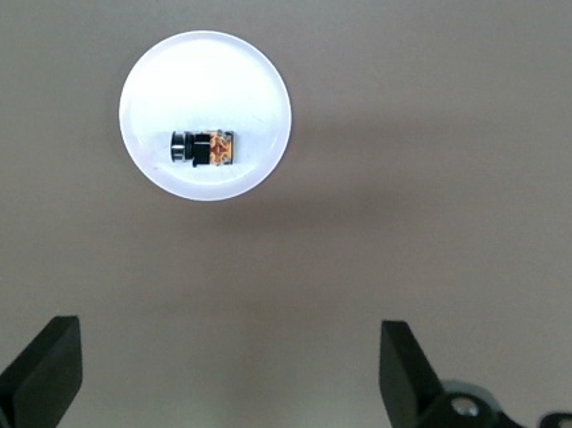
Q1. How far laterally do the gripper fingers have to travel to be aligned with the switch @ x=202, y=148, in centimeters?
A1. 5.6 centimeters to the left

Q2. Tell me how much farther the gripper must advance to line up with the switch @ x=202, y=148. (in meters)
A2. 0.385 meters

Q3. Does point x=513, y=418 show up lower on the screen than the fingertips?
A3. yes

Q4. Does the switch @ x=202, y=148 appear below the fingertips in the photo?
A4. no

